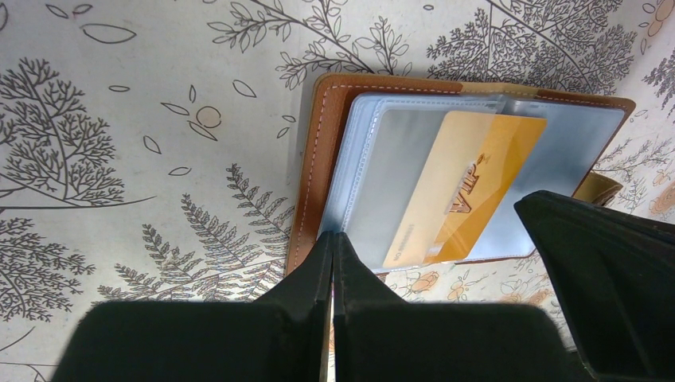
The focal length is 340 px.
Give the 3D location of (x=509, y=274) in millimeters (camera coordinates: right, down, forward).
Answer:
(125, 58, 250)

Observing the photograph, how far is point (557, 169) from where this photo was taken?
0.167 meters

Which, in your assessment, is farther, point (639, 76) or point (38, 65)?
point (639, 76)

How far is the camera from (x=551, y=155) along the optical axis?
159mm

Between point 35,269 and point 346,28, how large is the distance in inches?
5.11

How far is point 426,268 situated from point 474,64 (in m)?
0.118

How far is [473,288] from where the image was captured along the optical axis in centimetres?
24.2

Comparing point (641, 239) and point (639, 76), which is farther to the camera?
point (639, 76)

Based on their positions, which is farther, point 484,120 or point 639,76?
point 639,76

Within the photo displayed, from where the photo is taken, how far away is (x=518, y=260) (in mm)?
243

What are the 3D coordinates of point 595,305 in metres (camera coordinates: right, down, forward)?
(0.107, 0.047, 0.141)

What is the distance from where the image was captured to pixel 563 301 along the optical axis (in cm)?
15.3

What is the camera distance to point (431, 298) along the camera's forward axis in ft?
0.739

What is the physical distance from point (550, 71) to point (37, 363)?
0.810 ft

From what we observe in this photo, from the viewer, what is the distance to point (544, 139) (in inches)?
5.93

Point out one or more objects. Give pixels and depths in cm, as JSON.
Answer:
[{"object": "pockets", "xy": [470, 187], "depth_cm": 15.4}]

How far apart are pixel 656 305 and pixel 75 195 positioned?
0.200 meters

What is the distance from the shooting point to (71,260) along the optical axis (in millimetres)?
117
